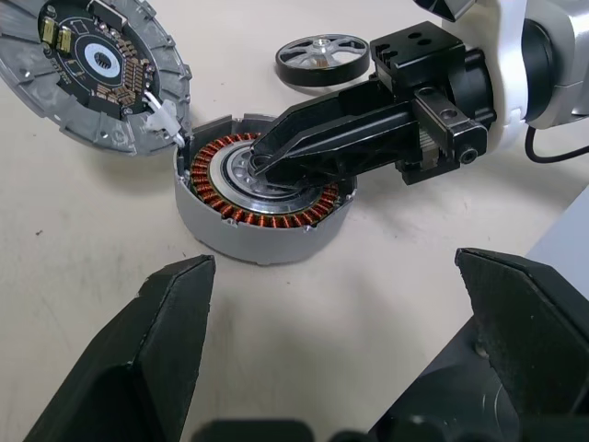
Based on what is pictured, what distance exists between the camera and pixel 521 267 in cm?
7.8

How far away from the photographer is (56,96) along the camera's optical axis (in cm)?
12.8

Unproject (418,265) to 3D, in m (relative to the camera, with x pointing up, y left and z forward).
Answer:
(-0.022, -0.066, 0.194)

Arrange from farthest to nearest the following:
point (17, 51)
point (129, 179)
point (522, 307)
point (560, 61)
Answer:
point (129, 179) → point (560, 61) → point (17, 51) → point (522, 307)

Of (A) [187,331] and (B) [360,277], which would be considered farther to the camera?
(B) [360,277]

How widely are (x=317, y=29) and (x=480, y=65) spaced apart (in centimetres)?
29.2

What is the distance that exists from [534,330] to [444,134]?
7.4 cm

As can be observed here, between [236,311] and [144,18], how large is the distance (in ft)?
0.482

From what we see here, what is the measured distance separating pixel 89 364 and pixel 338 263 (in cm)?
13.5

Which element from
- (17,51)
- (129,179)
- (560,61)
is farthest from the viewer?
(129,179)

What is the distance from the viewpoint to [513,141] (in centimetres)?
15.3

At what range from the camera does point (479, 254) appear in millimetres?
94

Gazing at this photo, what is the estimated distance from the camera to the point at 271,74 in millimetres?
302

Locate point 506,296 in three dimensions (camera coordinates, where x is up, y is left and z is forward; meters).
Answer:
(-0.016, -0.047, 0.080)

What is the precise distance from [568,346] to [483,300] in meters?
0.028

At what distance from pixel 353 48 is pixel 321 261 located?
0.214 meters

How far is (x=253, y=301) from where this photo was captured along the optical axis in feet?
0.519

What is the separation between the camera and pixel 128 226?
0.550ft

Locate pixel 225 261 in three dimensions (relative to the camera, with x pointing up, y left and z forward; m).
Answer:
(-0.018, 0.032, 0.168)

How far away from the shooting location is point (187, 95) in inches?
7.30

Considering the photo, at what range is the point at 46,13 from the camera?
136mm

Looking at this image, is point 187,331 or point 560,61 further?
point 560,61

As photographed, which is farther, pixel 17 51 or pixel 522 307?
pixel 17 51
